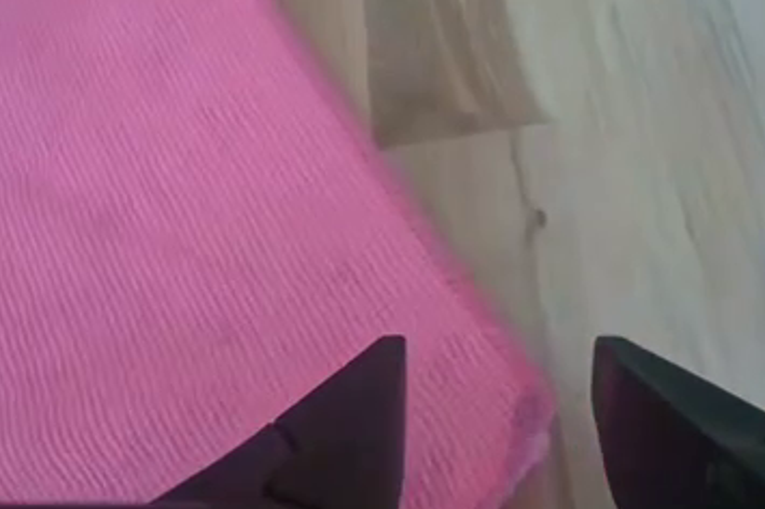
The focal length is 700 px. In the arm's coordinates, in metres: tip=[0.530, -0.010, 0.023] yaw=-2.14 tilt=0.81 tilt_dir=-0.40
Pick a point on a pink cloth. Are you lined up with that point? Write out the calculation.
Pink cloth: pixel (89, 238)
Spot straight below the gripper: (514, 405)
Offset right in the image ≈ -0.102 m
Offset up in the image ≈ 0.043 m
Image right, in the arm's axes = (cos(yaw), sin(yaw)) = (cos(-2.14), sin(-2.14)) = (-0.539, -0.842)
Image up, in the arm's axes = (-sin(yaw), cos(yaw)) = (0.842, -0.539)
Move = offset right * image right + offset up * image up = -0.102 * (-0.539, -0.842) + 0.043 * (0.842, -0.539) = (0.091, 0.063) m
Goal = tip + move = (0.530, -0.010) + (0.091, 0.063) = (0.621, 0.053) m
Length of the move = sqrt(0.091^2 + 0.063^2) = 0.111 m
Lined up (within 0.02 m)? 0.111 >= 0.02, so no
